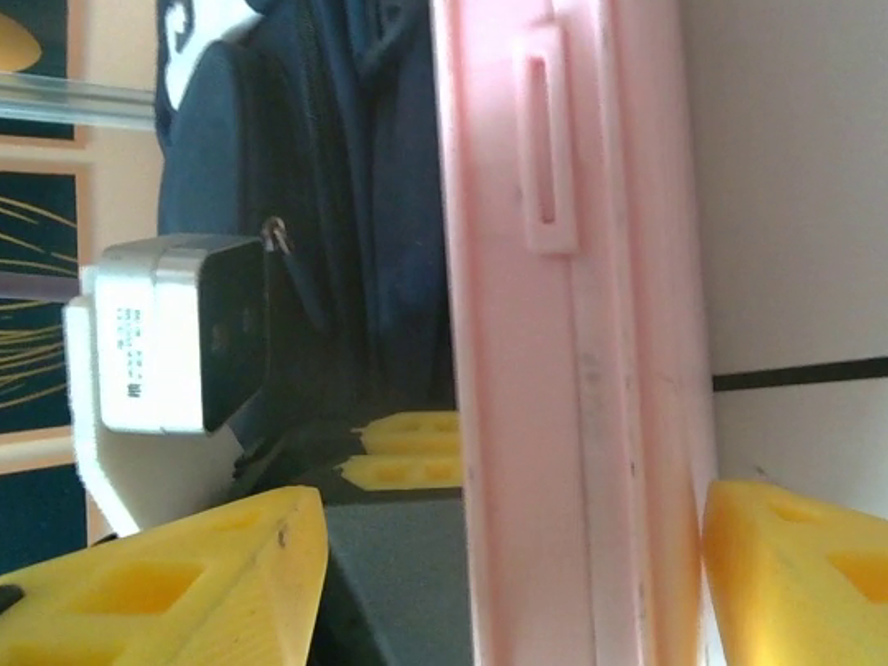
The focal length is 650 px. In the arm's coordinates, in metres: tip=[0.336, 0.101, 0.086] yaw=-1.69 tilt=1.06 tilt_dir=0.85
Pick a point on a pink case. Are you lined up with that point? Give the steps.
Pink case: at (585, 384)
Going straight down, the gripper lands at: (809, 449)
Offset right in the picture ≈ 0.019 m (measured in the arm's xy plane; from this camera angle, the point appears left of the landing spot)
Offset up in the picture ≈ 0.021 m
Picture right, in the arm's axes = (cos(yaw), sin(yaw)) = (cos(-1.69), sin(-1.69)) = (-0.119, -0.993)
Picture up, in the arm's axes = (-sin(yaw), cos(yaw)) = (0.993, -0.119)
Move = offset right × picture right + offset up × picture up = 0.019 × (-0.119, -0.993) + 0.021 × (0.993, -0.119) = (0.019, -0.021) m
Goal = tip + move = (0.336, 0.101) + (0.019, -0.021) = (0.355, 0.080) m
Distance to move = √(0.019² + (-0.021)²) = 0.028 m
Lined up (within 0.02 m)? 0.028 ≥ 0.02, so no
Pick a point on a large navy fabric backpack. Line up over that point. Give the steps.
Large navy fabric backpack: at (295, 112)
Going straight down, the gripper lands at: (809, 449)
Offset right in the picture ≈ -0.145 m
Offset up in the picture ≈ 0.100 m
Picture right, in the arm's axes = (cos(yaw), sin(yaw)) = (cos(-1.69), sin(-1.69)) = (-0.119, -0.993)
Picture up, in the arm's axes = (-sin(yaw), cos(yaw)) = (0.993, -0.119)
Move = offset right × picture right + offset up × picture up = -0.145 × (-0.119, -0.993) + 0.100 × (0.993, -0.119) = (0.117, 0.132) m
Goal = tip + move = (0.336, 0.101) + (0.117, 0.132) = (0.453, 0.233) m
Distance to move = √(0.117² + 0.132²) = 0.176 m
Lined up to begin with (within 0.02 m)? 0.176 ≥ 0.02, so no
